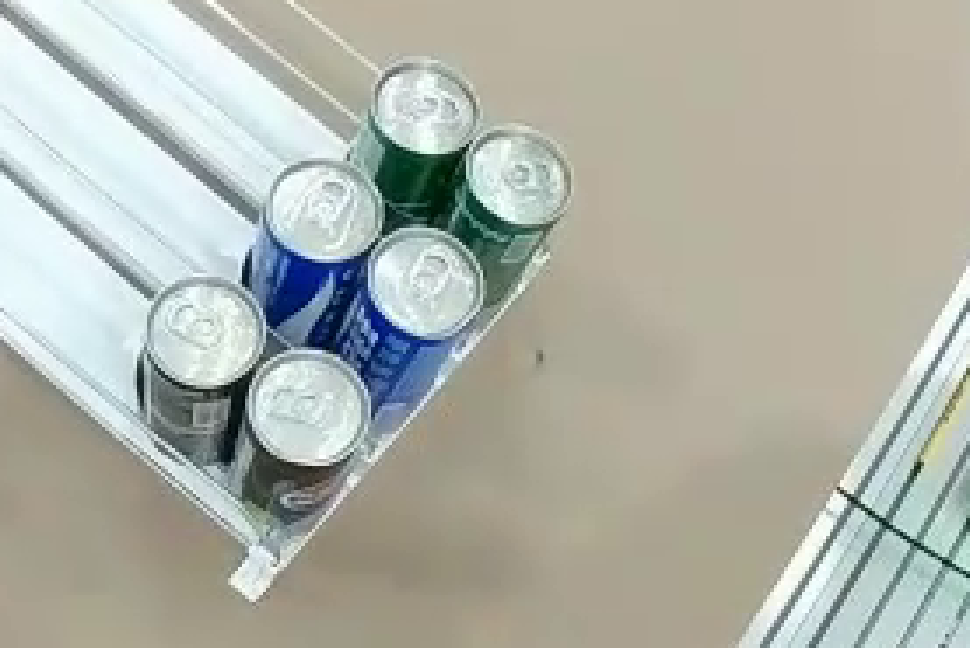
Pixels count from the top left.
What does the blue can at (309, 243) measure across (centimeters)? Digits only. 4.7
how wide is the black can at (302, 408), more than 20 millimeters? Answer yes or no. yes
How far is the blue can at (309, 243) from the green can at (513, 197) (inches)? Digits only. 3.8
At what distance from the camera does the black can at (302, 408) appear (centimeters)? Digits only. 52.2
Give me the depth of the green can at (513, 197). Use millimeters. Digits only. 558
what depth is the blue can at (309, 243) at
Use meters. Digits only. 0.526
